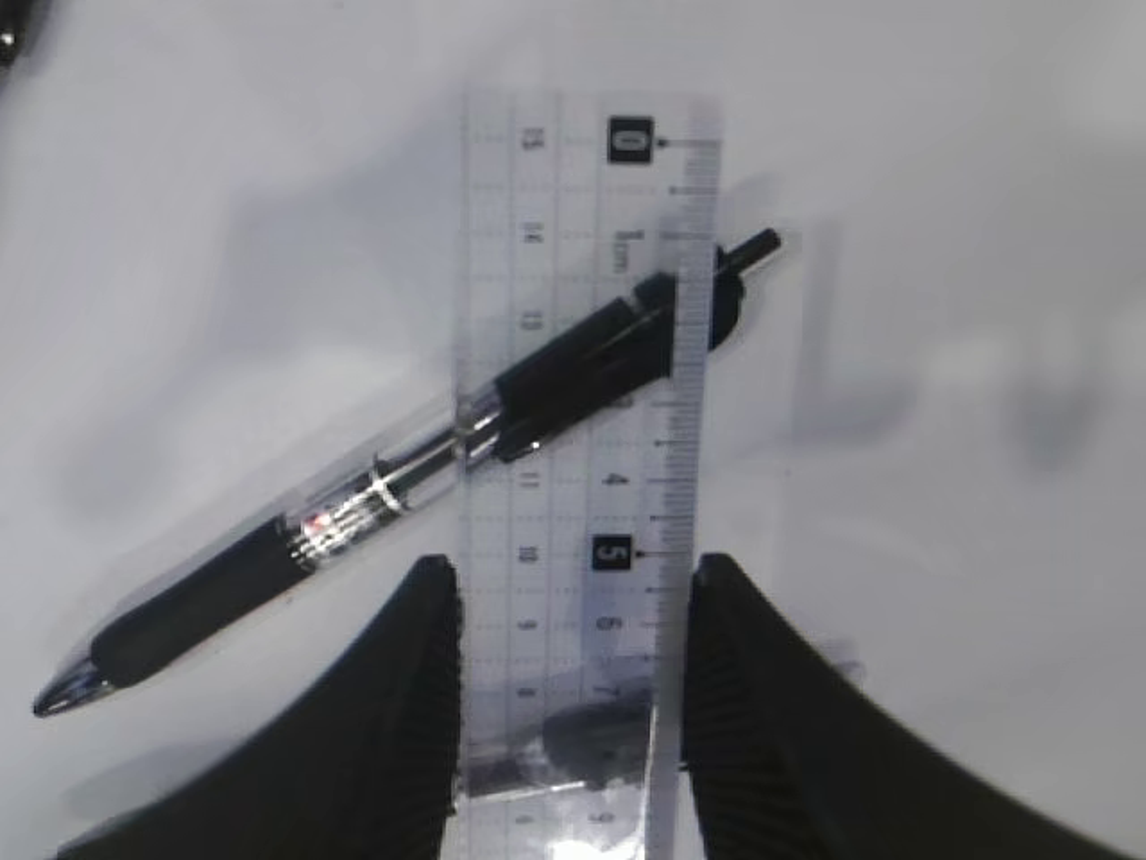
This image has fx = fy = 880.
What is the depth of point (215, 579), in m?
0.146
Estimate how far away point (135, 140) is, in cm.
13.6
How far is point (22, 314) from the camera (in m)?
0.141
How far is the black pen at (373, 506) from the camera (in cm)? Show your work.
Physical size ≈ 12.5 cm
Edges: (47, 715), (674, 315)
Size in pixels = √((674 - 47)² + (715 - 315)²) = 744 px
Distance from the camera = focal length · physical size / size in pixels = 880 · 12.5 / 744 = 14.8 cm
